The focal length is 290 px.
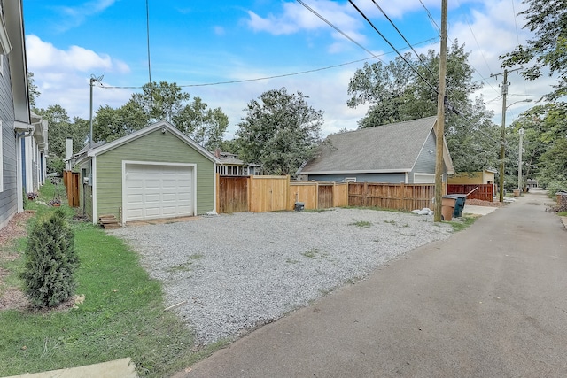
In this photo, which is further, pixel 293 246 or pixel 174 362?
pixel 293 246

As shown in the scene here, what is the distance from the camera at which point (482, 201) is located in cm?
2188

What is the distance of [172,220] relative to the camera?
33.4 ft

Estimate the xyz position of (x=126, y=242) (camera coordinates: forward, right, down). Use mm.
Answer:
(6969, -3765, 1273)

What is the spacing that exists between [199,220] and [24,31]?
708 centimetres

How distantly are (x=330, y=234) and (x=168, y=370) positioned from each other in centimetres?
657

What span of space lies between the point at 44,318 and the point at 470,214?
16.1 metres

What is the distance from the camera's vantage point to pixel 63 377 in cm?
222

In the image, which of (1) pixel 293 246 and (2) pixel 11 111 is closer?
(1) pixel 293 246

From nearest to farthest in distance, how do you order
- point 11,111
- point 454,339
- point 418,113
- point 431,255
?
point 454,339 < point 431,255 < point 11,111 < point 418,113

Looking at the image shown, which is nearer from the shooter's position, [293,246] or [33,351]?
[33,351]

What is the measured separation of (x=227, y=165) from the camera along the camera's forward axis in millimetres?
33906

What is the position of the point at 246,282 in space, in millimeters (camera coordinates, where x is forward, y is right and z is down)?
(4375, -553, 1412)

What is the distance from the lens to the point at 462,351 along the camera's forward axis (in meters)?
2.72

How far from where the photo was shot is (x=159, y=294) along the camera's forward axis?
3.86 meters

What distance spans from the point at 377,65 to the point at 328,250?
3016 cm

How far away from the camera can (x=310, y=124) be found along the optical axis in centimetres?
2062

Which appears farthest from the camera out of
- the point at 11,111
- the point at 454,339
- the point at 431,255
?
the point at 11,111

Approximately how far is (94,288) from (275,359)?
2848mm

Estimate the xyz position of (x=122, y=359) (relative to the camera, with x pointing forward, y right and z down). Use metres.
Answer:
(2.45, -1.36, 1.44)

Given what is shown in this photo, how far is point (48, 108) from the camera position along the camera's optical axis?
48.0 meters

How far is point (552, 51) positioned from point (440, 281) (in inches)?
383

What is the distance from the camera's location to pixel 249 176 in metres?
13.0
